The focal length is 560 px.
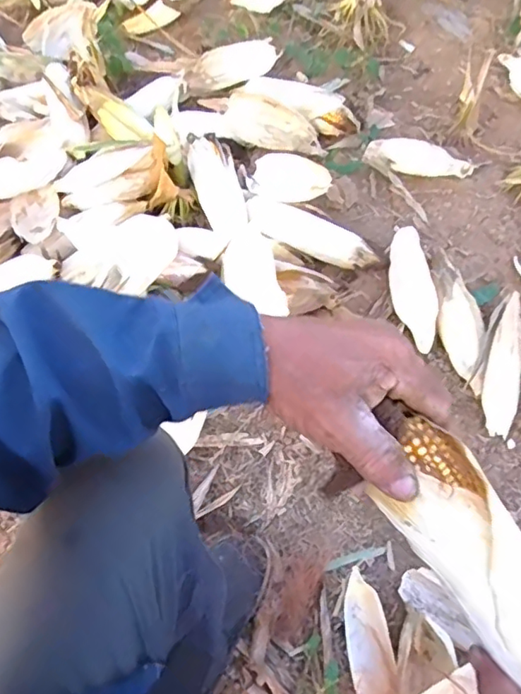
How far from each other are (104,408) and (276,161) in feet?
2.628

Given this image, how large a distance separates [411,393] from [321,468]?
21.71 inches

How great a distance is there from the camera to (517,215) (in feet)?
3.349

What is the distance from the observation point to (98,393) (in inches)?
11.49

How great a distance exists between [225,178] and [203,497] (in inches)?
21.21

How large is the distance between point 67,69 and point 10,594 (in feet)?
3.394

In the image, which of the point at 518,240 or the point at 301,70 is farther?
the point at 301,70

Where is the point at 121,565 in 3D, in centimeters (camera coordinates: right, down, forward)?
(-9.7, 15.3, 38.0)

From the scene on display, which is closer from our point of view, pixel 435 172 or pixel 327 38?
pixel 435 172

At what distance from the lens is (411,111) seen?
3.866 feet

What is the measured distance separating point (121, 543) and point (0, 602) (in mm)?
102

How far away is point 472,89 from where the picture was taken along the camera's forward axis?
107.1cm

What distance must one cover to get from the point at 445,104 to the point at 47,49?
881 millimetres

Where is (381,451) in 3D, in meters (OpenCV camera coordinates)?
(0.065, 0.056, 0.300)

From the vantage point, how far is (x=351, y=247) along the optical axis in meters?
0.913

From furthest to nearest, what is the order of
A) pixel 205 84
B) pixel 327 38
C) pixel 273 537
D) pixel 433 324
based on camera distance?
1. pixel 327 38
2. pixel 205 84
3. pixel 433 324
4. pixel 273 537

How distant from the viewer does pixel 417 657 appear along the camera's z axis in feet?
2.290

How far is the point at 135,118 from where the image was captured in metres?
1.094

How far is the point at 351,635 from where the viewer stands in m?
0.740

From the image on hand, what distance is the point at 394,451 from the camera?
0.990ft

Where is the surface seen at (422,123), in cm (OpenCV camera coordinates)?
(32.4, -44.6, 115.7)

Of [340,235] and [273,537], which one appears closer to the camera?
[273,537]

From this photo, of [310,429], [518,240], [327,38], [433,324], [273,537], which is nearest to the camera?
[310,429]
